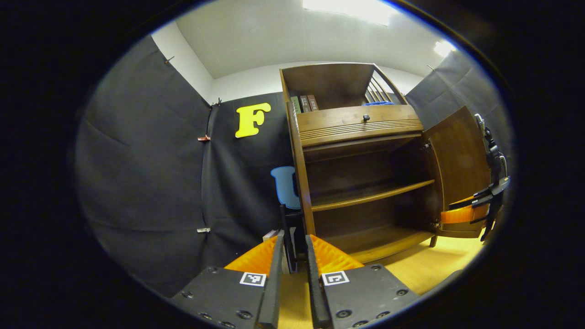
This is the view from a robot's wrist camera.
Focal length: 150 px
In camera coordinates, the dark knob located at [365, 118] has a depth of 459 millimetres.
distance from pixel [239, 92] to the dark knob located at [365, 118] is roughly 1778 millimetres
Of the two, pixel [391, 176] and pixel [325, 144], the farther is pixel [391, 176].
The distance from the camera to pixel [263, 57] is 1599 millimetres.
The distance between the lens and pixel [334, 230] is 741 millimetres.
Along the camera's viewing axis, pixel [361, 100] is 921 millimetres out.
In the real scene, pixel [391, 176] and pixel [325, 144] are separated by 575 millimetres, point to point.
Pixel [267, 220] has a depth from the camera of 874 millimetres.
